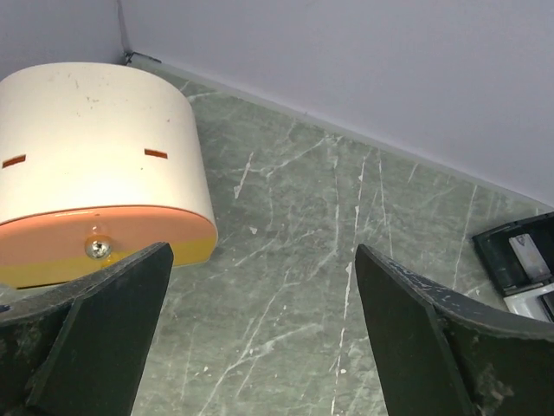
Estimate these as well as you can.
How far from the camera would you say the cream-and-orange rounded container at column 95, row 147 is? Approximately 11.5 inches
What's the distance to the spot at pixel column 139, row 101 from the camera position? Approximately 13.6 inches
Check: the spot at pixel column 500, row 166 nearer than 22 inches to camera? Answer yes or no. No
How far does the camera sit from the spot at pixel column 142, row 315? Approximately 4.6 inches
At what distance from the camera does the spot at pixel column 224, row 249 appear? Approximately 21.6 inches
Find the distance between the spot at pixel column 396, row 150 and the camera. Approximately 29.0 inches
Is the spot at pixel column 31, row 35 less than 7 inches away from where the picture was taken? Answer yes or no. No
